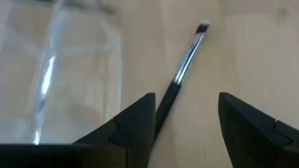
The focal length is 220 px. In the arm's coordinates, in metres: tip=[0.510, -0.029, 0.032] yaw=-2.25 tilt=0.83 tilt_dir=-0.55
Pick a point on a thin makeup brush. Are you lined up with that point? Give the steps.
Thin makeup brush: at (185, 68)
Going straight down, the gripper lands at: (193, 119)
Gap right in the picture ≈ -0.004 m
Gap up in the picture ≈ 0.038 m
Picture right, in the arm's axes = (cos(yaw), sin(yaw)) = (cos(-2.25), sin(-2.25)) = (-0.628, -0.778)
Picture up, in the arm's axes = (-sin(yaw), cos(yaw)) = (0.778, -0.628)
Move = gap right × picture right + gap up × picture up = -0.004 × (-0.628, -0.778) + 0.038 × (0.778, -0.628) = (0.032, -0.021) m
New position = tip + move = (0.510, -0.029) + (0.032, -0.021) = (0.542, -0.050) m
Length of the move = √(0.032² + (-0.021)²) = 0.038 m
Lined up (within 0.02 m)? 0.038 ≥ 0.02, so no
